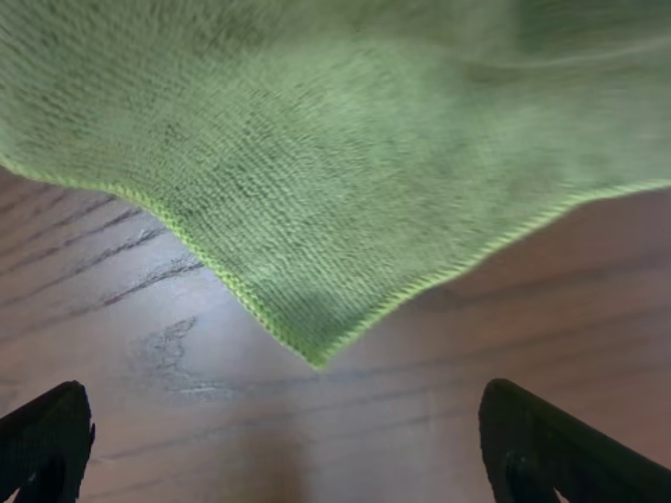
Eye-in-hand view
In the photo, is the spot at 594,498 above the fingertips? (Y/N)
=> N.
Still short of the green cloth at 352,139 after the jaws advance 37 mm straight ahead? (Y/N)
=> Y.
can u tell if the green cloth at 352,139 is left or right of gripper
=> The green cloth at 352,139? right.
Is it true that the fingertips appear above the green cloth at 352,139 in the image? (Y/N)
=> N.
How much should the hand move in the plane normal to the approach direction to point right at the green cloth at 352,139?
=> Move 19 mm to the right and 48 mm up.
